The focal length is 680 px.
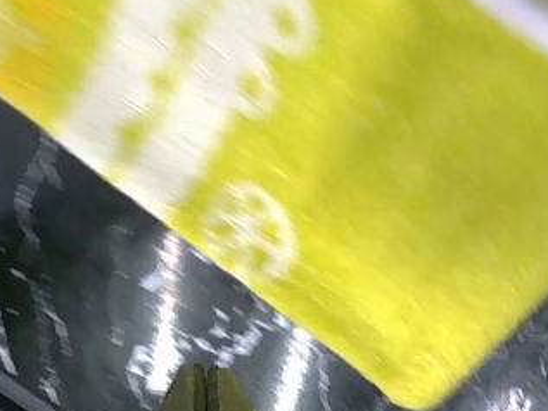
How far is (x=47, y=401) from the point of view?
1.184 ft

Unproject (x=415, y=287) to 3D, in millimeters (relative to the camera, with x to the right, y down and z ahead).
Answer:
(39, 23, 189)

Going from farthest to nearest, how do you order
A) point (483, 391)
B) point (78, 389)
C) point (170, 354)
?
point (78, 389) → point (170, 354) → point (483, 391)

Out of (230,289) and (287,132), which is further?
(230,289)

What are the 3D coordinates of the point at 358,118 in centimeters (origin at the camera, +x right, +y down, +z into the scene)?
(2.1, -2.1, 17.5)

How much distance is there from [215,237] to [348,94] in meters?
0.067

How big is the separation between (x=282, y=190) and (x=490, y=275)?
6.1 centimetres

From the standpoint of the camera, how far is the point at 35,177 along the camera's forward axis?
27.6cm

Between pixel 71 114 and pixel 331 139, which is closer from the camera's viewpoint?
pixel 331 139

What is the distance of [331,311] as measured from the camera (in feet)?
0.670

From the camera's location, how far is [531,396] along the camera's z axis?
19.9 centimetres

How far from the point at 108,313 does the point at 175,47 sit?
5.53 inches

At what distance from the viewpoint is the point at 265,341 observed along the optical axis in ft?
0.810

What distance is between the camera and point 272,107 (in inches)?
7.37

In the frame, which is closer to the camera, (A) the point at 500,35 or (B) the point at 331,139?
(A) the point at 500,35

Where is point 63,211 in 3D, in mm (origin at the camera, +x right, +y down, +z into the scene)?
(-87, 2, 276)

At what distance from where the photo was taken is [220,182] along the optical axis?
0.207 meters

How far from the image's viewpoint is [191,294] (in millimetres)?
257

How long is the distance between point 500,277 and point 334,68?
0.215ft

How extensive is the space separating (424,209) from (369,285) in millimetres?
31

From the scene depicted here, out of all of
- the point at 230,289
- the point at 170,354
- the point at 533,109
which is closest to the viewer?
the point at 533,109

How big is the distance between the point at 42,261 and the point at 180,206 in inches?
4.53

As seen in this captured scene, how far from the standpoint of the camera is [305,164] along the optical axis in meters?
0.191
